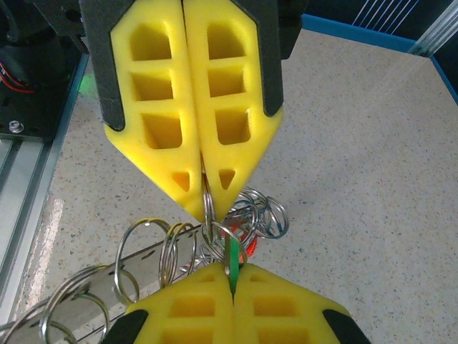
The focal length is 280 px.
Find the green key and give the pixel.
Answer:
[232,259]

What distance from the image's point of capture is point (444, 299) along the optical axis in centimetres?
34.6

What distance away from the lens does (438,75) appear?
2.048 feet

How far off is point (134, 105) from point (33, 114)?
1.035 ft

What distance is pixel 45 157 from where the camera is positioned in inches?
12.09

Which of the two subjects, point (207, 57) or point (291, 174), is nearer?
point (207, 57)

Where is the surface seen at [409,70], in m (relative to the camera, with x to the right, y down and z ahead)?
(0.388, -0.226, 0.601)

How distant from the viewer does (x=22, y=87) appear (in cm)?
32.2

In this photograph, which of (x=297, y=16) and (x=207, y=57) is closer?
(x=207, y=57)

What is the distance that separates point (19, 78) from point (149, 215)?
0.216 m

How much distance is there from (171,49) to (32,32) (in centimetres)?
27.6

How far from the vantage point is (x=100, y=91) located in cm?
7.6

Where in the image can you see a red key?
[251, 248]

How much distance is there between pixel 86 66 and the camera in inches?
15.08

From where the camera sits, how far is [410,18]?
25.61 inches

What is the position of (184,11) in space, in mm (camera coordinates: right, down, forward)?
(-12, -44, 75)

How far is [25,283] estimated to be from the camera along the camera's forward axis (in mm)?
246

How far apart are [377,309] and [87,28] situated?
373 mm

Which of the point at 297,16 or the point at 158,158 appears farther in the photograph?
the point at 297,16
